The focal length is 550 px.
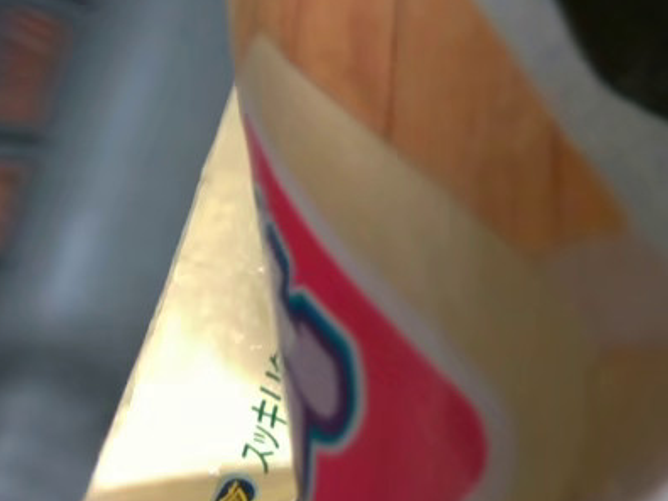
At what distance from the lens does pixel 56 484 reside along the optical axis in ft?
0.60

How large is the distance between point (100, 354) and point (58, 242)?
0.114ft

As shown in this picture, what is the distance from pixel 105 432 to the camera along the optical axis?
0.580 feet

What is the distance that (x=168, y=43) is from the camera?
0.14m

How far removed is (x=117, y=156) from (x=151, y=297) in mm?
40

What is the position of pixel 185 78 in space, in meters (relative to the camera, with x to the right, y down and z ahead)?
(-0.038, -0.044, 0.148)

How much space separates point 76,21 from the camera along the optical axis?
0.457ft

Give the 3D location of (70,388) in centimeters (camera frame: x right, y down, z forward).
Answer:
(-7.8, 4.1, 17.4)

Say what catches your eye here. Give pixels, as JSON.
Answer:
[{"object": "cream-and-red glossy film packet", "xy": [383, 408]}]

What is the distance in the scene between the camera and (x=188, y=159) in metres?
0.15

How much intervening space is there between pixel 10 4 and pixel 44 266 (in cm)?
6.9

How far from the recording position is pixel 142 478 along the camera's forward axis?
17.7cm

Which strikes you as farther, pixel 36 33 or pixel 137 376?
pixel 137 376

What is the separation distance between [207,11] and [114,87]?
30mm

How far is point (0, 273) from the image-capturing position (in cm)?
15.9

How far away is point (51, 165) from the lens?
0.501 feet

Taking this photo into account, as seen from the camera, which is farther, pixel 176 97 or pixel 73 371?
pixel 73 371
